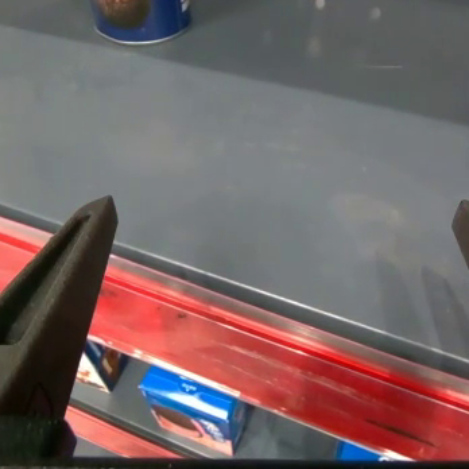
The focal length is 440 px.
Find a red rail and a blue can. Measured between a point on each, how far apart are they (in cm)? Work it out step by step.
Red rail: at (413, 413), depth ≈ 15.2 cm
Blue can: at (140, 11), depth ≈ 25.6 cm
Offset across the image ≈ 22.5 cm
Depth offset = 25.6 − 15.2 = 10.4 cm
Total distance = √(offset across the image² + depth offset²) = √(22.5² + 10.4²) = 24.8 cm
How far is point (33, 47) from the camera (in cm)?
26.5
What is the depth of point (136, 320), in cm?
17.7
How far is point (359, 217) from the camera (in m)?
0.182
